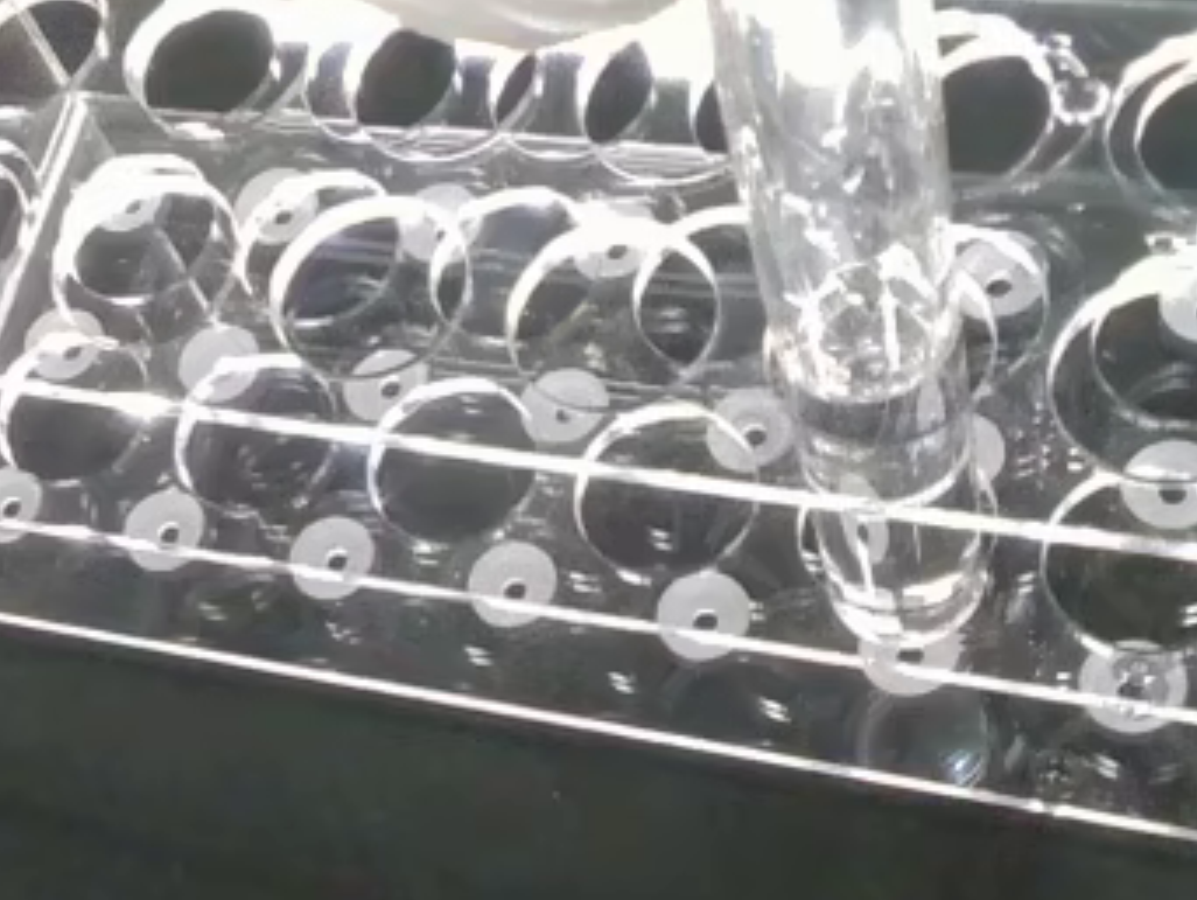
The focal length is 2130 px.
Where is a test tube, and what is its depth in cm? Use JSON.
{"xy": [827, 47], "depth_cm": 15.4}
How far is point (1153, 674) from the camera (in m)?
0.232
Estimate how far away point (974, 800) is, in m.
0.238
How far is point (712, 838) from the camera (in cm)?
24.4
